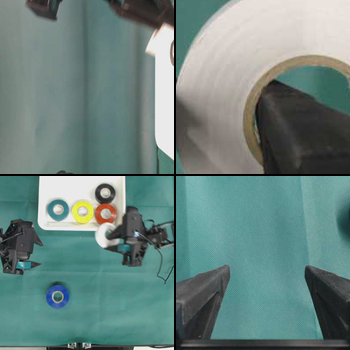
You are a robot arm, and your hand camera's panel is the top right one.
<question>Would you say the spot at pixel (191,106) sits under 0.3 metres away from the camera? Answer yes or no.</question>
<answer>Yes.</answer>
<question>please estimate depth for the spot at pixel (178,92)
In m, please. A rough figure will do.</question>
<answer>0.13 metres.</answer>
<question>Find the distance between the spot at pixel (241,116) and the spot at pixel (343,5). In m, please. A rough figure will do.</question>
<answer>0.03 metres.</answer>
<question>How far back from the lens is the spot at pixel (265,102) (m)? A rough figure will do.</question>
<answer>0.13 metres.</answer>
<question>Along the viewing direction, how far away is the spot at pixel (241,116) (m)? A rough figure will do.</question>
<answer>0.13 metres.</answer>
